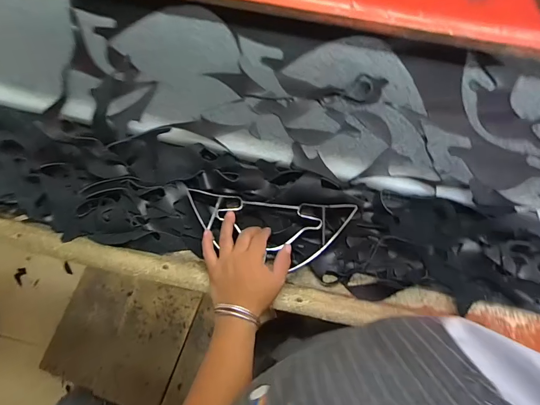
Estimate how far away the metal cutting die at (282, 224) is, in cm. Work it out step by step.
Opposite edges: (185, 193), (357, 211)
Physical size: about 26.5 cm
Size in pixels = sqrt((357 - 185)^2 + (211 - 193)^2) = 173 px
Focal length: about 330 px
Depth = focal length * physical size / size in pixels = 330 * 26.5 / 173 = 50.5 cm
